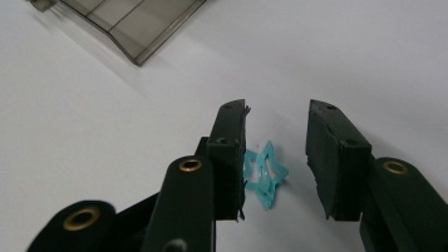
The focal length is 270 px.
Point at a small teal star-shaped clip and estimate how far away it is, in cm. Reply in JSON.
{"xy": [264, 173], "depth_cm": 12.8}
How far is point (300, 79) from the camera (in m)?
0.15
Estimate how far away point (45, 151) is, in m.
0.16
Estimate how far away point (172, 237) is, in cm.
4.8
